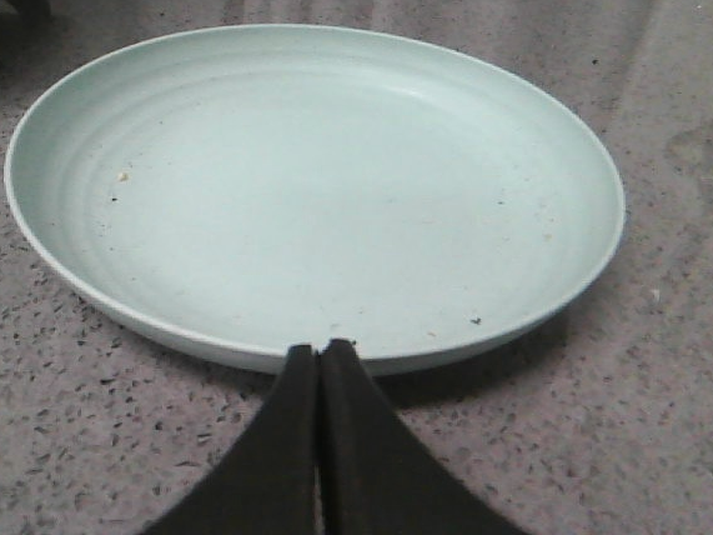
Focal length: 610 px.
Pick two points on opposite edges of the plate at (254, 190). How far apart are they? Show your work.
True size ≈ 18.4 cm
Opposite edges: (7, 195), (623, 202)
Size in the image = √((623 - 7)² + (202 - 195)²) = 616 px
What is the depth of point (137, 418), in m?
0.15
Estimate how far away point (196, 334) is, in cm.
14.0
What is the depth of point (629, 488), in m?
0.15
